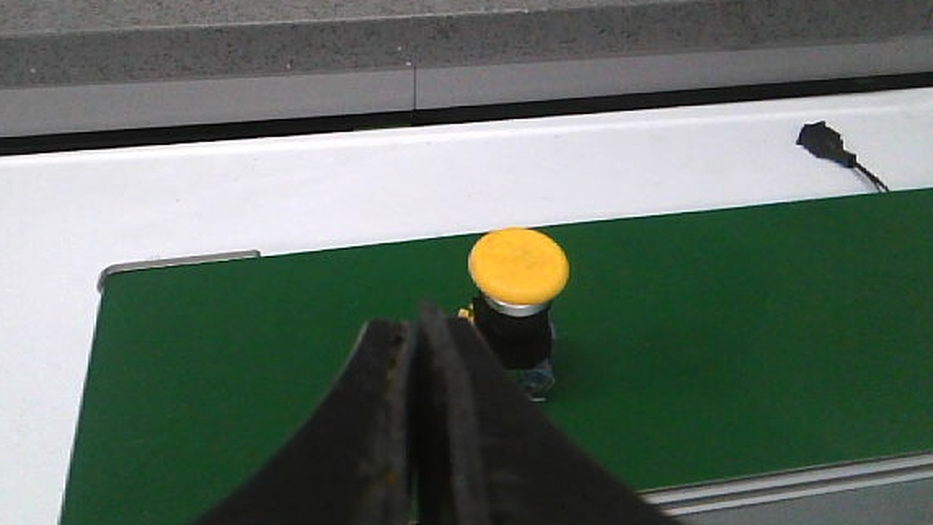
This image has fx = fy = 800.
To grasp the yellow button, what opening width is needed?
Answer:
3.7 centimeters
